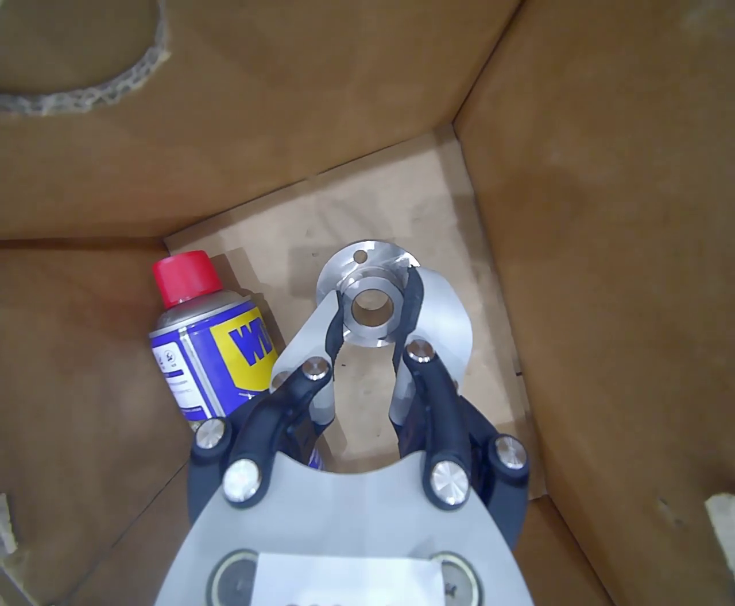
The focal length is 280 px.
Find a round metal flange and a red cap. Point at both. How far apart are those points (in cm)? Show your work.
Round metal flange: pixel (363, 265), depth ≈ 13.1 cm
Red cap: pixel (185, 276), depth ≈ 15.5 cm
Difference in the image plane ≈ 10.0 cm
Depth difference = 15.5 - 13.1 = 2.4 cm
Total distance = √(difference in the image plane² + depth difference²) = √(10.0² + 2.4²) = 10.3 cm
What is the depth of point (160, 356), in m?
0.147
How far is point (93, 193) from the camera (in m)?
0.104
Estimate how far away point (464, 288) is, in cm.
18.2
